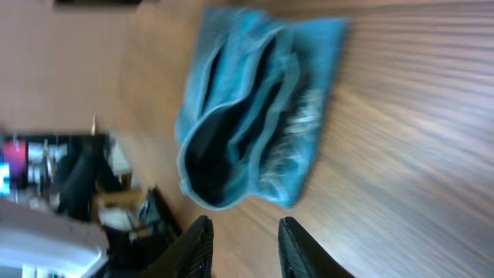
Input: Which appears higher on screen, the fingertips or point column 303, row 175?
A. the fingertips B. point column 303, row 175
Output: B.
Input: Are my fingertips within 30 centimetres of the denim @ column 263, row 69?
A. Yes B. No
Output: A.
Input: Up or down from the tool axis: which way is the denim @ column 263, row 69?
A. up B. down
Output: A.
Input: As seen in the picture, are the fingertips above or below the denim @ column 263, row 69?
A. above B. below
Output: B.
